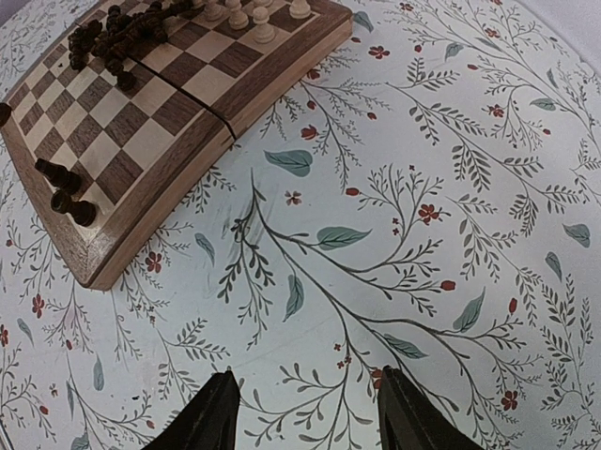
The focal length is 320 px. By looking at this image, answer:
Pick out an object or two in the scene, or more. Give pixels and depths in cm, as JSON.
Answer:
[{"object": "board", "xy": [154, 211], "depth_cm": 18.9}]

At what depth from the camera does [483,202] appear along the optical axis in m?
0.193

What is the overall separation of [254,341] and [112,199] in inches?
5.10

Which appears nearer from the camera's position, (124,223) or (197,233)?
(124,223)

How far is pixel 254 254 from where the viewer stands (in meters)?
0.194

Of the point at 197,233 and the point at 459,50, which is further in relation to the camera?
the point at 459,50

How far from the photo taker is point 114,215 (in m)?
0.182

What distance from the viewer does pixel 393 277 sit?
18.5 centimetres

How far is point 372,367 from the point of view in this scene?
0.171m

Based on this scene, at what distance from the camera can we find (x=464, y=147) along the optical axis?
206mm

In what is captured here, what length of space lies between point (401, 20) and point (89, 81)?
288 millimetres

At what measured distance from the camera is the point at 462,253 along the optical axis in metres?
0.185

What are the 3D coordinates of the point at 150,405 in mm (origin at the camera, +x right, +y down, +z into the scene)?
(-99, 119, 170)

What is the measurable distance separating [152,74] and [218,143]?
0.089 metres

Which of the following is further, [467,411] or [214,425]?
[467,411]

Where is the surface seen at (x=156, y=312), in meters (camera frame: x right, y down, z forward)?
(-0.094, 0.058, 0.188)

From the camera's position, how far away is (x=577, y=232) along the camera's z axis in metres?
0.181

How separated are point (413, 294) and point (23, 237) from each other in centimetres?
31.8
